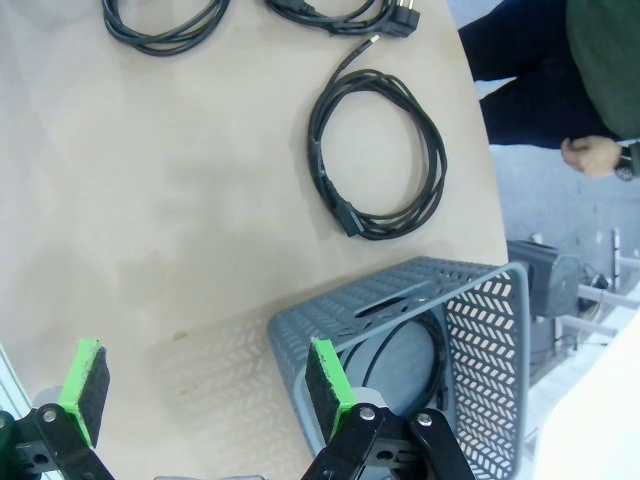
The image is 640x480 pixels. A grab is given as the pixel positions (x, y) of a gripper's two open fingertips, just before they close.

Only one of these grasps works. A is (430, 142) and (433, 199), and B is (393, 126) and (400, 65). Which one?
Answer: B

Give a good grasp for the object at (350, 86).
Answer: [[309, 218], [355, 186]]

